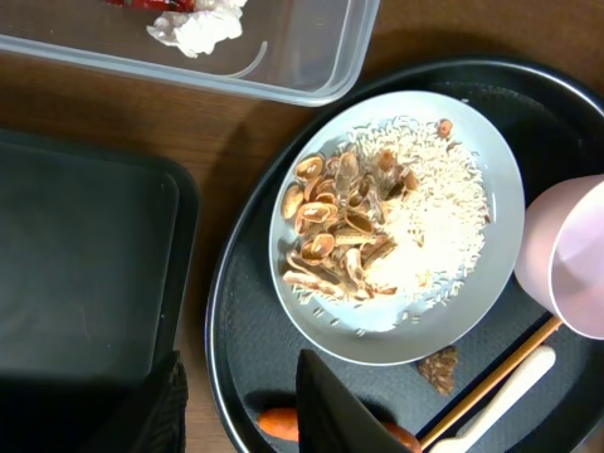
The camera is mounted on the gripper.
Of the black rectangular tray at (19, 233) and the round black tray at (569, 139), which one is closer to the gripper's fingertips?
the black rectangular tray
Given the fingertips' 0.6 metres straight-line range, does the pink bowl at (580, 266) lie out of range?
no
